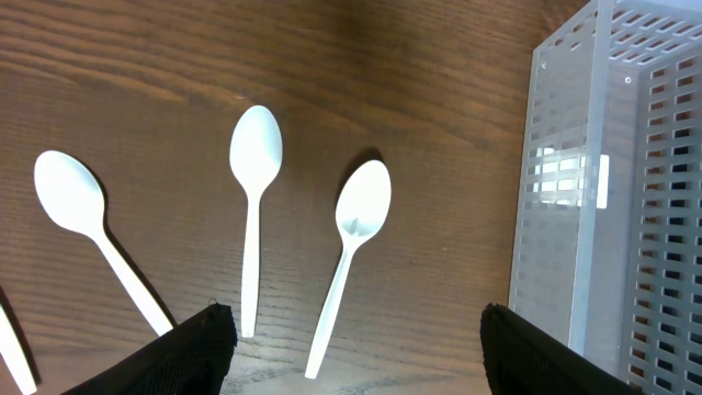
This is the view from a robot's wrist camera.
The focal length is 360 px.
If this image were a map with north pointing down, which of the white handle at (135,286) or the spoon at (364,199) would lie further north? the white handle
Moving the white basket at (606,286) which way, right or left, would make it less off-centre in the picture? left
Which arrow key, right or left, moves a cursor on this image from the white handle at (135,286) toward the spoon at (364,199)? right
If this photo were mirrored horizontally, which would appear on the right, the white handle at (135,286) or the spoon at (364,199)? the white handle
